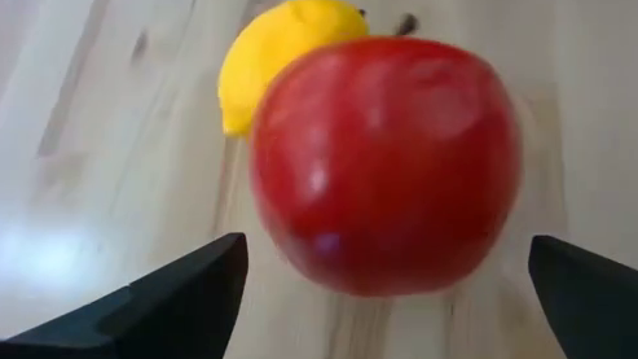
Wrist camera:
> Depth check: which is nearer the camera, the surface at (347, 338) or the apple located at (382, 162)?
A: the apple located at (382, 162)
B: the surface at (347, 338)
A: the apple located at (382, 162)
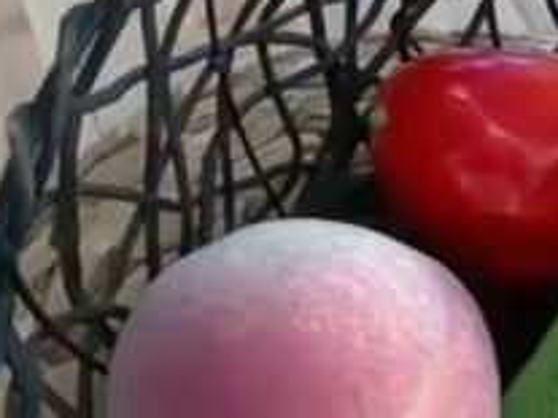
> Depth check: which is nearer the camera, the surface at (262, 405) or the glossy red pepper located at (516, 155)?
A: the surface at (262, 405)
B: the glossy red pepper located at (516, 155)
A: the surface at (262, 405)
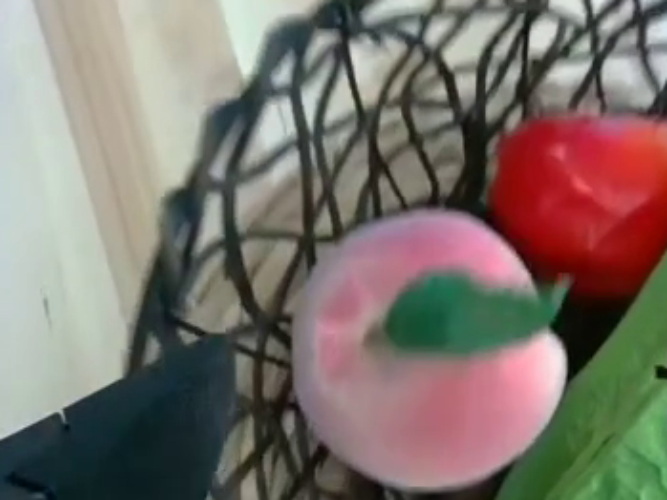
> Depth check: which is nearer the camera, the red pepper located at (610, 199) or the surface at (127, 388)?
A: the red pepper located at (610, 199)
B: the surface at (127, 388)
B: the surface at (127, 388)
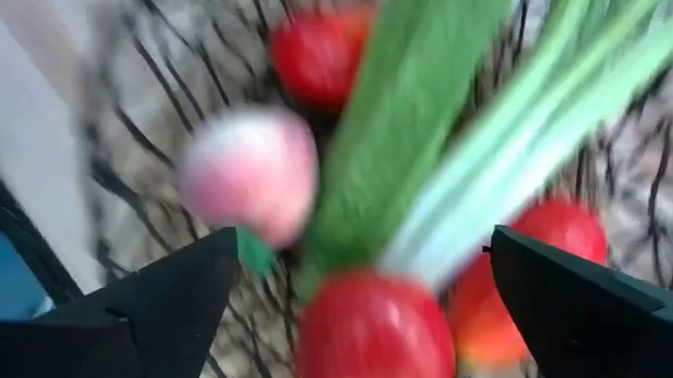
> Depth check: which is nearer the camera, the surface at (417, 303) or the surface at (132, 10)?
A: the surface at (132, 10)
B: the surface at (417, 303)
B: the surface at (417, 303)
